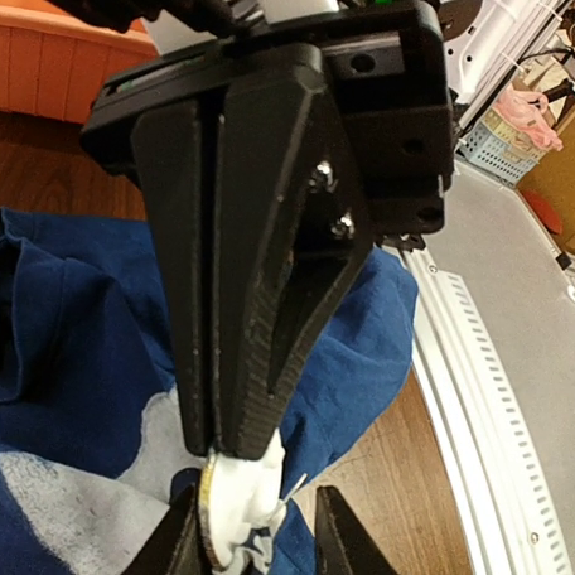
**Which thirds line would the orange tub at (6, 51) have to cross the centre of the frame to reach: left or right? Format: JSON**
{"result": "right"}

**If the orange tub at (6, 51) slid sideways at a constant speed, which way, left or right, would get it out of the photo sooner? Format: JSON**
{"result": "left"}

